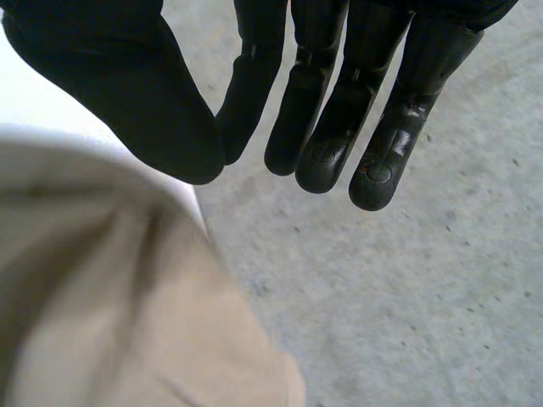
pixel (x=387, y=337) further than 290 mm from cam Yes
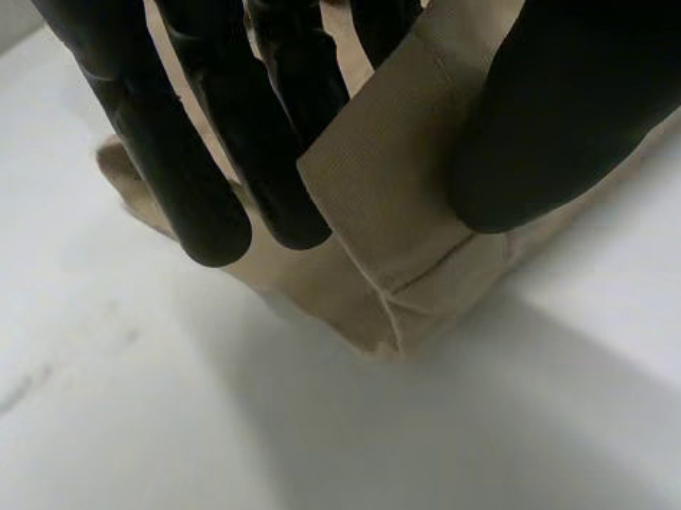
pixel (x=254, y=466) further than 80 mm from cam Yes
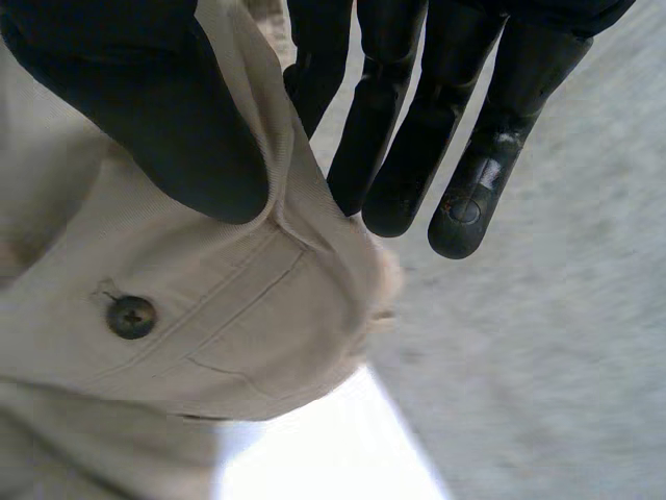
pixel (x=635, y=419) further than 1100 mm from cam No
